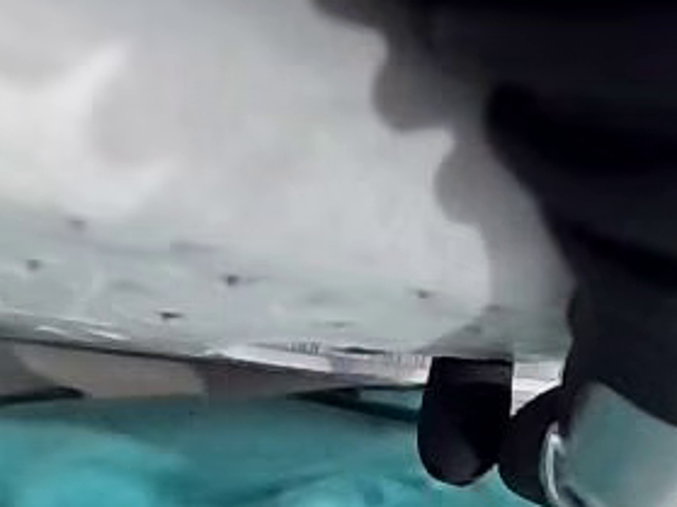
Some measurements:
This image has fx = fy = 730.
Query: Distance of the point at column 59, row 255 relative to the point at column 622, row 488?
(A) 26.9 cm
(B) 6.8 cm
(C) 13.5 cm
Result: B
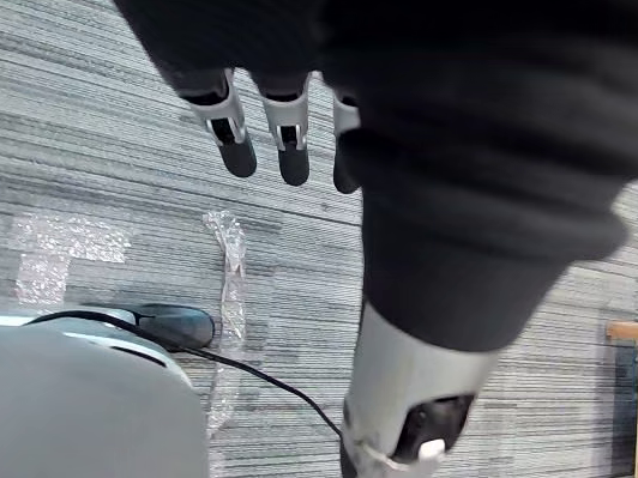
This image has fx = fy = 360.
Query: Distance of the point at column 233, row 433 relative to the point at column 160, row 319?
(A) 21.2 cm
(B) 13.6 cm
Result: A
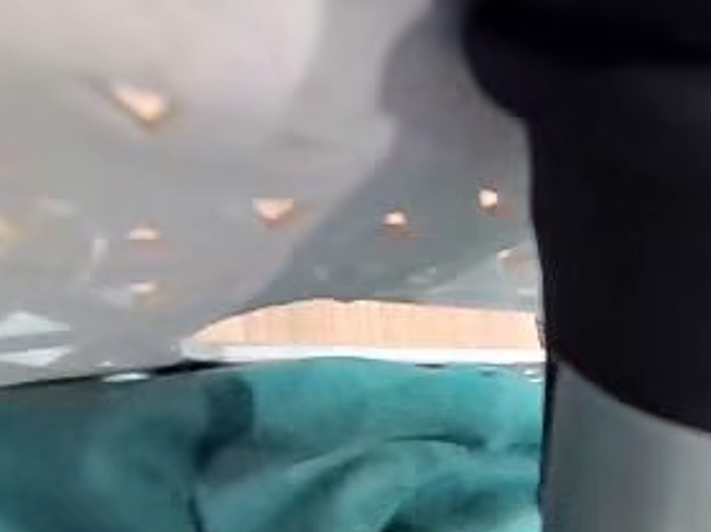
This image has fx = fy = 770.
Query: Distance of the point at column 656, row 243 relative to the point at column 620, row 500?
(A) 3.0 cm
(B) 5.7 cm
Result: A
